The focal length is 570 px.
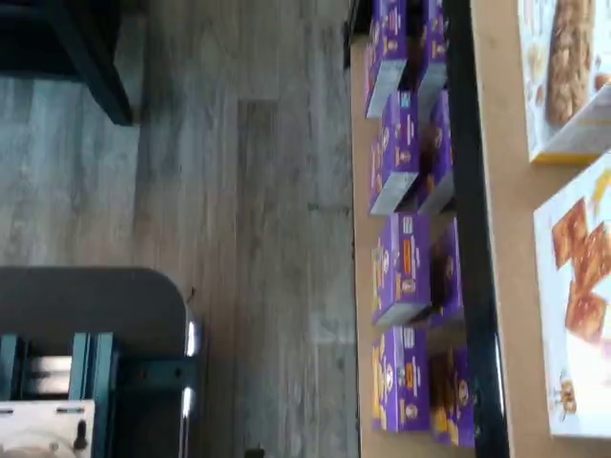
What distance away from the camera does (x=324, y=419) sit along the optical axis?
1022 mm

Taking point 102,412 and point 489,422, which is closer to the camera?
point 489,422

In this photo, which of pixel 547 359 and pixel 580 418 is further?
pixel 547 359

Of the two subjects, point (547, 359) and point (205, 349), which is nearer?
point (547, 359)

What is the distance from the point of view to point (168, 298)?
733 millimetres

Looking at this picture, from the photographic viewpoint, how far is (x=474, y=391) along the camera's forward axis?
403mm

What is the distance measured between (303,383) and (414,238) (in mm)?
364

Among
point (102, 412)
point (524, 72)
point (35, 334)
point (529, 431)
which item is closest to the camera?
point (529, 431)

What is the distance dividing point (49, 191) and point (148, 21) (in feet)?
1.394

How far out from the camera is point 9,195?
1.102m

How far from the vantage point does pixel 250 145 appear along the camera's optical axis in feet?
3.833

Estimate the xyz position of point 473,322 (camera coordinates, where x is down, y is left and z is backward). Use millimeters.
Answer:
(59, -113, -410)

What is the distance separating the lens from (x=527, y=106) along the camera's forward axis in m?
0.401

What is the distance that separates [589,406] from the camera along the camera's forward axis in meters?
0.302

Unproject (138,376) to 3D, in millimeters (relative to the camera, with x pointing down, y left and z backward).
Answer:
(161, 205, -680)

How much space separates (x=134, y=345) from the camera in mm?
711

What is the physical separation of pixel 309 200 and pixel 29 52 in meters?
0.638

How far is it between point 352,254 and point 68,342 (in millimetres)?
535

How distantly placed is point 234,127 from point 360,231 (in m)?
0.348

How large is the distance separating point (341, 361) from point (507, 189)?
0.717 m

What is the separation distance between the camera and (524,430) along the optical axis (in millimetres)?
345

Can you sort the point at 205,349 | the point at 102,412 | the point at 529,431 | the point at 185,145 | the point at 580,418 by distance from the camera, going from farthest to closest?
the point at 185,145, the point at 205,349, the point at 102,412, the point at 529,431, the point at 580,418

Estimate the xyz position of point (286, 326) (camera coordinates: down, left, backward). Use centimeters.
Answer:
(16.2, 5.0, -106.5)
